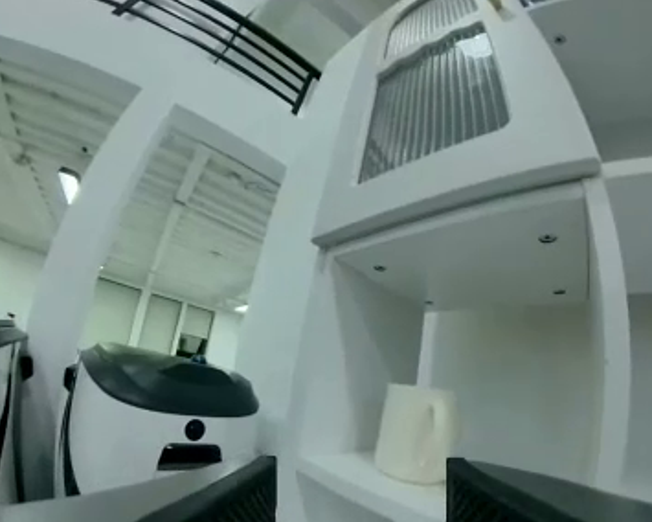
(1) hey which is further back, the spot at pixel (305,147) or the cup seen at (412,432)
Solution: The spot at pixel (305,147)
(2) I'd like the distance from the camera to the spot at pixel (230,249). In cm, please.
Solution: Around 323.3 cm
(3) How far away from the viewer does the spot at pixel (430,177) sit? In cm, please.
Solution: Around 24.2 cm
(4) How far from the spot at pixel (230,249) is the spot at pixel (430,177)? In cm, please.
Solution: Around 322.4 cm
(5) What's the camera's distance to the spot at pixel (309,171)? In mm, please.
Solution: Around 1464 mm
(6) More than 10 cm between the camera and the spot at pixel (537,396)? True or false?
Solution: True
